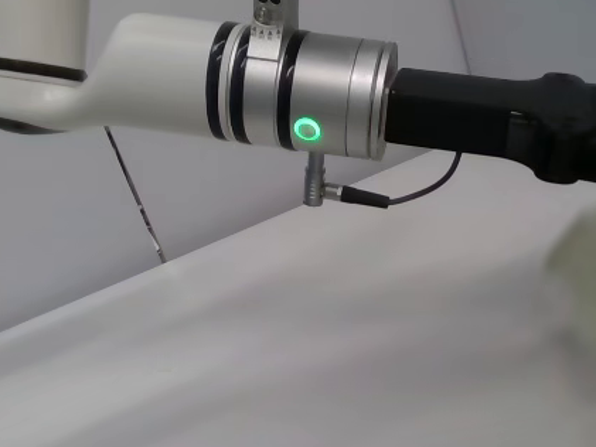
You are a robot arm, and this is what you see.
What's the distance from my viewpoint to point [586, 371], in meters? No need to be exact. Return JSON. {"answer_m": 0.45}
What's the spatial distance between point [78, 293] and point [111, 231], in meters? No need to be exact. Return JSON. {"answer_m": 0.07}
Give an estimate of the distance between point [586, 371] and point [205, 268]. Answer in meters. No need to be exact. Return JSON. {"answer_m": 0.41}
